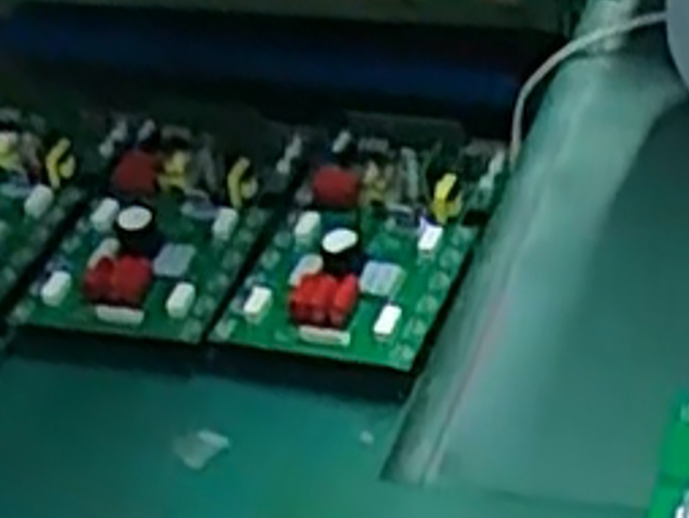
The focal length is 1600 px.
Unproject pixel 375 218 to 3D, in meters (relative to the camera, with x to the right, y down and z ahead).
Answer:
(0.019, -0.025, 0.968)

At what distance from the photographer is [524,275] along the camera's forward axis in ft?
1.89

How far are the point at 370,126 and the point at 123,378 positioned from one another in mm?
226

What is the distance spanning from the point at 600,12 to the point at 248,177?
1.061ft

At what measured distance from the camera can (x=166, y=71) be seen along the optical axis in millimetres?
1140

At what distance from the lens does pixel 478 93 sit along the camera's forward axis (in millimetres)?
1004

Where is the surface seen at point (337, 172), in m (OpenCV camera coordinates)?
(-0.004, -0.055, 1.013)

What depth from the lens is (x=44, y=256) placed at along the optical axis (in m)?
0.97

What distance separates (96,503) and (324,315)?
16.2cm

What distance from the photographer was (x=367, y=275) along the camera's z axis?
2.996ft

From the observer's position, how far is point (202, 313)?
927 mm

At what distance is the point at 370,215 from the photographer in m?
0.97

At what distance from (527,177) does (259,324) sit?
0.31 m

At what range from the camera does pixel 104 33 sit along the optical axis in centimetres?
115.4

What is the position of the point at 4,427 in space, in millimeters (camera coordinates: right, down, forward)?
(-193, 95, 912)

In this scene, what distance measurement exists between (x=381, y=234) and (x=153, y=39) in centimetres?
27.1

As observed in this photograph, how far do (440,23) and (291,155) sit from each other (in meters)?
0.13

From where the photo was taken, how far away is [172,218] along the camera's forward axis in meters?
0.99
